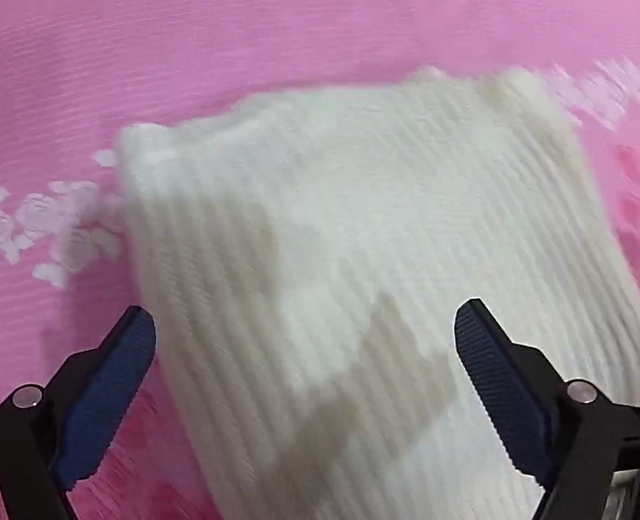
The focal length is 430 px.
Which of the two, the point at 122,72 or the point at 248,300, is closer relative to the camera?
the point at 248,300

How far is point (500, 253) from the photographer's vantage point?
183 mm

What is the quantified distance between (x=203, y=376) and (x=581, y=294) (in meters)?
0.172

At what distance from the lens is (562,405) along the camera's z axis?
0.238ft

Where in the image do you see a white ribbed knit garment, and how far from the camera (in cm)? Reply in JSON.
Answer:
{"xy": [360, 279], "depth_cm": 16.9}

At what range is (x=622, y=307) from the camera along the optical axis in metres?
0.177

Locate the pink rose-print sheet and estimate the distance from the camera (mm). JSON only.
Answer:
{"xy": [25, 125], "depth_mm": 207}

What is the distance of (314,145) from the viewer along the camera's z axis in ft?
0.623

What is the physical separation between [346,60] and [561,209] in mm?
169

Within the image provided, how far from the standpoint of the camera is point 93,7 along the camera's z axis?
234mm

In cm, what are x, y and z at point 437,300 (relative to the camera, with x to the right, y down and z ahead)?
(4.8, 1.7, 17.0)

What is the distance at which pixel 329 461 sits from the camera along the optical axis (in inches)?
5.80

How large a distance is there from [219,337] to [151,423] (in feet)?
0.268

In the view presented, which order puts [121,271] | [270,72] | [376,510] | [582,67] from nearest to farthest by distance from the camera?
[376,510], [121,271], [270,72], [582,67]

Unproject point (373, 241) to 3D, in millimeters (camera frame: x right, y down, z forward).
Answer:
(22, -7, 176)

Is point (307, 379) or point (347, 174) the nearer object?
point (307, 379)

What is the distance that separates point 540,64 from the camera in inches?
12.24

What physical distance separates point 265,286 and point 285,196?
0.128 ft

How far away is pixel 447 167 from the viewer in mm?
195
